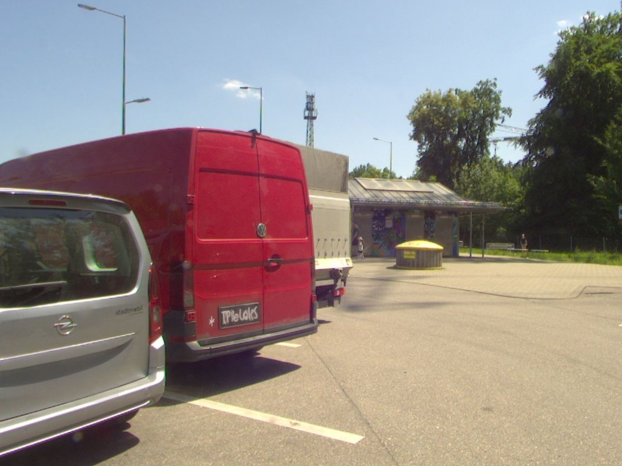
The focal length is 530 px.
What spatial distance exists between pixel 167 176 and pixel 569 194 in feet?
178

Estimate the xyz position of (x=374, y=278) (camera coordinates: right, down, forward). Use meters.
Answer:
(2.20, 1.49, 18.12)

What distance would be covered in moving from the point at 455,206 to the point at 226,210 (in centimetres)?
2423

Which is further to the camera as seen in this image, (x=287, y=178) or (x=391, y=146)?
(x=391, y=146)

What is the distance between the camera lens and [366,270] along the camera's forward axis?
20.7m

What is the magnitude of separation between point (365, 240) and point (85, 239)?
2569 cm

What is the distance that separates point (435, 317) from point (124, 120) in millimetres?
22822

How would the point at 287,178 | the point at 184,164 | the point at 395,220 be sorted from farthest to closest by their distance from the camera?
the point at 395,220
the point at 287,178
the point at 184,164

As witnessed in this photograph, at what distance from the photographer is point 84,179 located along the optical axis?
617 centimetres

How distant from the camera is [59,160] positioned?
261 inches

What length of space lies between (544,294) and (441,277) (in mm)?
4789

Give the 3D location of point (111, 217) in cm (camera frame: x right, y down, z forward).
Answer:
(-141, -11, 390)

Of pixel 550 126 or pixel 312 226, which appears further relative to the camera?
pixel 550 126

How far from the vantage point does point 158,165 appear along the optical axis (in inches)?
209

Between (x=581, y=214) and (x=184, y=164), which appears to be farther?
(x=581, y=214)

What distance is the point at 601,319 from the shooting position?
30.3 feet

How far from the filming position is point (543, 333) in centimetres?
804

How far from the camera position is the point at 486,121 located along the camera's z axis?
61.9 metres

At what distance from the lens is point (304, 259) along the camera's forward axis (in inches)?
240

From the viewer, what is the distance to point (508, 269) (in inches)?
828

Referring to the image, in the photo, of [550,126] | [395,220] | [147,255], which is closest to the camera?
[147,255]

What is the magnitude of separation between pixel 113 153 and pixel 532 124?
56.1 metres

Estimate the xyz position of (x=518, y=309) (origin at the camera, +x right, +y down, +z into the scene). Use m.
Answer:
(4.36, 1.54, 10.89)
